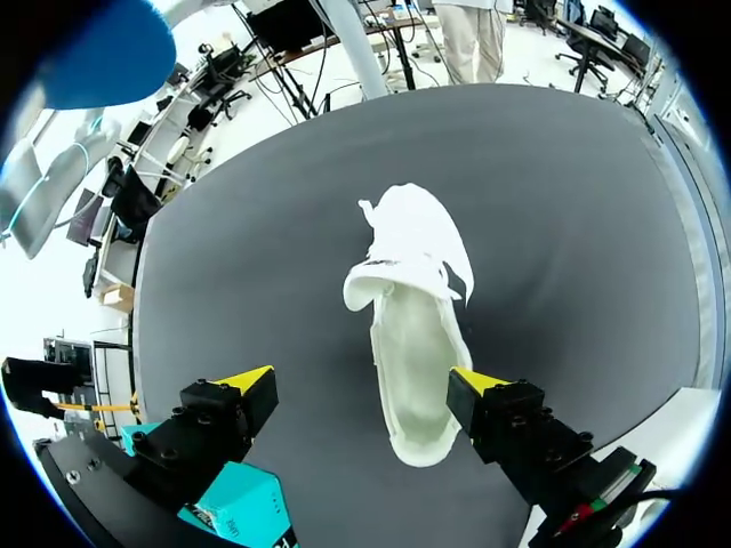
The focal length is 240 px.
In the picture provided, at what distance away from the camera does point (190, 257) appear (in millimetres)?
456

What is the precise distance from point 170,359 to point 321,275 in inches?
17.98

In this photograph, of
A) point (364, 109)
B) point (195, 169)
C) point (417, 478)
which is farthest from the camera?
point (195, 169)

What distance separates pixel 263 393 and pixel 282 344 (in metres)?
0.255

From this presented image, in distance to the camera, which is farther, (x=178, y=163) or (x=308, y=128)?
(x=178, y=163)

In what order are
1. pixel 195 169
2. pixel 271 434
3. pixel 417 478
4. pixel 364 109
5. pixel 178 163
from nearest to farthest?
pixel 417 478
pixel 271 434
pixel 364 109
pixel 195 169
pixel 178 163

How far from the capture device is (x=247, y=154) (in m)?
0.471

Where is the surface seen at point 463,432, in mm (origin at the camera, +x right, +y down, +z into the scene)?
(119, 182, 229)

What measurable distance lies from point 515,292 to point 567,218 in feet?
0.469

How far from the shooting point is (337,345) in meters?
0.301

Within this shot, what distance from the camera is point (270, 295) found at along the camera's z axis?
35.1cm

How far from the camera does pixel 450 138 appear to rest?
31.8 cm

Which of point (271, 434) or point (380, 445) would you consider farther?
point (271, 434)

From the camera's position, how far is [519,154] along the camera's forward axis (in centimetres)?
27.7

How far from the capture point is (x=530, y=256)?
0.248 metres

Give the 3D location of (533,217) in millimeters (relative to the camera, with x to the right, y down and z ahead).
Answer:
(227, -83, 255)

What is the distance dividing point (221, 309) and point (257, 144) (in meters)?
0.386

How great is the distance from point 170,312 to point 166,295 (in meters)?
0.061

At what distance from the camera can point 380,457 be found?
248 mm

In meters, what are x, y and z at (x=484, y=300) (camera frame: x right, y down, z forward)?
(0.142, 0.024, 0.257)

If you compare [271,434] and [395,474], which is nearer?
[395,474]

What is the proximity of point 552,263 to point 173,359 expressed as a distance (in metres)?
0.740

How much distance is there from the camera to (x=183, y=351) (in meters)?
0.404
